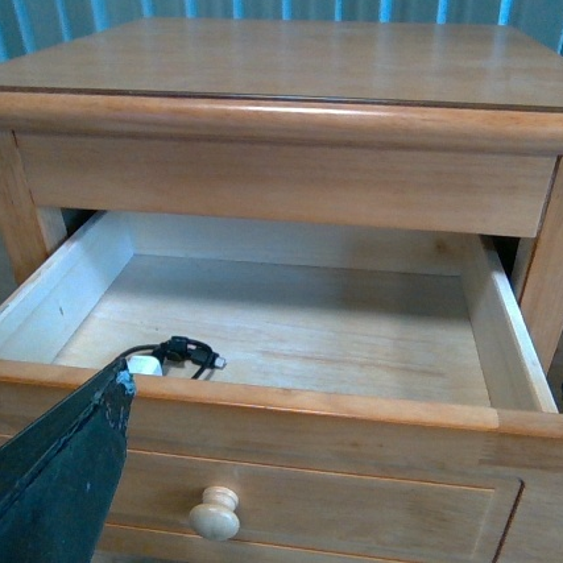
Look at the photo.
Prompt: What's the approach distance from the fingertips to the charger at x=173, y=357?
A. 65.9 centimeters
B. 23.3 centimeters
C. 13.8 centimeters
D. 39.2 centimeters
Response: B

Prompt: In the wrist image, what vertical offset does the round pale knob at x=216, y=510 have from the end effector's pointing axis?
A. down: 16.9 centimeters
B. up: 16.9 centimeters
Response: A

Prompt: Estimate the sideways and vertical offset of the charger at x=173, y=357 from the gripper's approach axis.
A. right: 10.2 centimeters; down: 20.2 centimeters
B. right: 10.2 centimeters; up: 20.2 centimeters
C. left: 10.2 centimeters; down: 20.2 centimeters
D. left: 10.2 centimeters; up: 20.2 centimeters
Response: C

